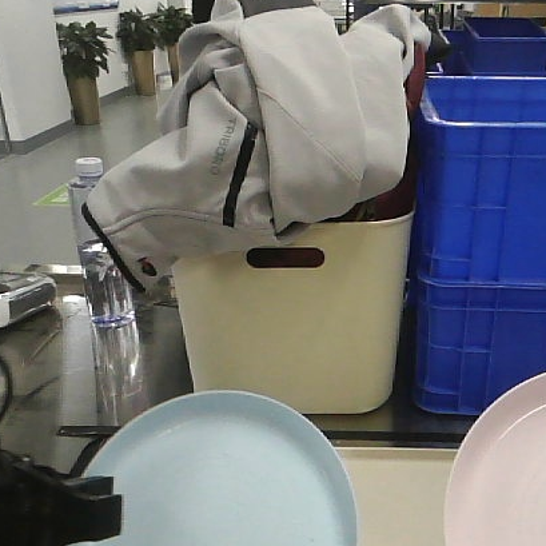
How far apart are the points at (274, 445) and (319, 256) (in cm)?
24.9
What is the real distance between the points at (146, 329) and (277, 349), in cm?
31.6
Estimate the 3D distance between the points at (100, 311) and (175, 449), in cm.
54.5
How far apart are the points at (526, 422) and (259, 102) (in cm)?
31.3
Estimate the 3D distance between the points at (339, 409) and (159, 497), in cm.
32.1
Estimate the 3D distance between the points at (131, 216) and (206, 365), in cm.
21.2
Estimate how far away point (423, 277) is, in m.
0.68
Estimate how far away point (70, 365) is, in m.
0.85
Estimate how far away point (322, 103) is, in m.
0.54
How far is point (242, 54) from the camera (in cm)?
52.7
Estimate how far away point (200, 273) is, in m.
0.65
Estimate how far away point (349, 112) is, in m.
0.54
